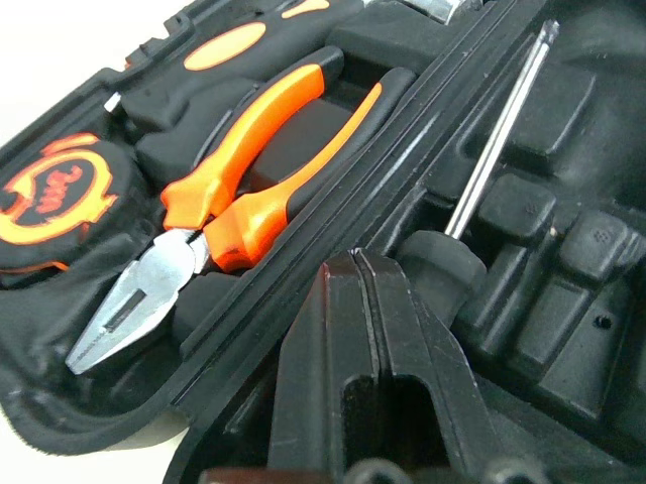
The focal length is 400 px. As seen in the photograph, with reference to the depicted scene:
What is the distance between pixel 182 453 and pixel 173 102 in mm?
124

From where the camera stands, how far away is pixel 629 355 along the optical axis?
0.294 feet

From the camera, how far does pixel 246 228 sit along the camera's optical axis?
11.5 centimetres

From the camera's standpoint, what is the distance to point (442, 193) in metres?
0.115

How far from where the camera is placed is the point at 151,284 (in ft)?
0.373

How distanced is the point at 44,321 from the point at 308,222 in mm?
83

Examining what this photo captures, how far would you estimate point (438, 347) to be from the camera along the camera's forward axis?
0.211 feet

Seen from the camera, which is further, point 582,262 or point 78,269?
point 78,269

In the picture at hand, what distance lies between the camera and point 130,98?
160 millimetres

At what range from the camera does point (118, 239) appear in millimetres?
126

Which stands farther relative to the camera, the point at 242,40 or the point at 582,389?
the point at 242,40

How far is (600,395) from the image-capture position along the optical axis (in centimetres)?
8.9

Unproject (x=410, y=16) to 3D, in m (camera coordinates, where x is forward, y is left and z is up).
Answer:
(0.161, -0.036, 0.094)

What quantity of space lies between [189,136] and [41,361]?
0.084 meters

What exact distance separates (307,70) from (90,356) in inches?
4.74

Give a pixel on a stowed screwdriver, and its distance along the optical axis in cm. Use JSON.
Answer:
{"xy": [486, 170], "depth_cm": 11.6}

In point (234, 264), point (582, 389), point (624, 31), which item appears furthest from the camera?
point (624, 31)

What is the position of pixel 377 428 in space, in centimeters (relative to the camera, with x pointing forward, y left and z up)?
(6.1, -0.8, -2.8)
